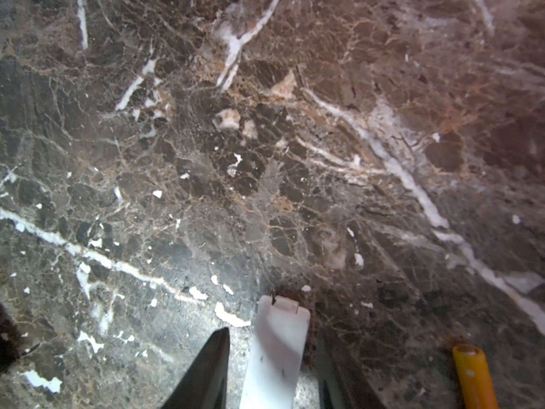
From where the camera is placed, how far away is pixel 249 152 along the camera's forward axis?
0.423 ft

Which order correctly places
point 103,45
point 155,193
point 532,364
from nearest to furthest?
point 532,364 < point 155,193 < point 103,45

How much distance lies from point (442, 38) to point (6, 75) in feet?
0.97

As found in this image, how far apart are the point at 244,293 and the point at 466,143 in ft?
0.41

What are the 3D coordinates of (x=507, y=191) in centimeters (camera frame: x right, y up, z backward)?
(10.3, 0.5, -10.1)

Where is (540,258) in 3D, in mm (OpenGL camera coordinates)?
(112, -21, -96)

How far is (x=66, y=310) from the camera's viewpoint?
14.4 centimetres

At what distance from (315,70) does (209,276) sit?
0.12 meters

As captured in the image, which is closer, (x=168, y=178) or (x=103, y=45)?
(x=168, y=178)

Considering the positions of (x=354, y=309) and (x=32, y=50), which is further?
(x=32, y=50)

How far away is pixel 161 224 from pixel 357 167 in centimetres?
11.4

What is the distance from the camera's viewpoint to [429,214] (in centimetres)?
10.7

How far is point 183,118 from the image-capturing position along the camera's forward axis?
0.14 metres

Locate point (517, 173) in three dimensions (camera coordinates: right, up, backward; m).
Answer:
(0.107, 0.012, -0.101)

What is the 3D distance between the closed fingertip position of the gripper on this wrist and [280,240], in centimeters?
4.5

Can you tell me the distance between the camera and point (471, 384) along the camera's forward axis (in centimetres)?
9.0

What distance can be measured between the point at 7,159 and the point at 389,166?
0.26 metres

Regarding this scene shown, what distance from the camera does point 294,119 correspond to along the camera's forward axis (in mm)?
125

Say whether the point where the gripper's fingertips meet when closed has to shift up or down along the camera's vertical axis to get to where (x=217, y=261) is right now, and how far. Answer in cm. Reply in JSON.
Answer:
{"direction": "up", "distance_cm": 2.4}

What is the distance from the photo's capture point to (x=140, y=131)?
5.75 inches

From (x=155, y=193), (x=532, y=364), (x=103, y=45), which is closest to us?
(x=532, y=364)

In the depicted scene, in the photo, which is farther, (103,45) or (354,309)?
(103,45)

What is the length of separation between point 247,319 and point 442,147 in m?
0.12

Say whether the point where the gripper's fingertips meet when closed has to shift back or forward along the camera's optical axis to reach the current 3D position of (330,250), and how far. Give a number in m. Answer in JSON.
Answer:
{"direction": "forward", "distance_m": 0.021}

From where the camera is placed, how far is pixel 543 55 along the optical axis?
0.343ft

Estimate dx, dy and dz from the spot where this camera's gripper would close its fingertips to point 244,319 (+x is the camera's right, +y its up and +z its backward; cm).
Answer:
(-1.3, -0.4, -2.7)

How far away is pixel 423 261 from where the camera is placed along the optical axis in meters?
0.10
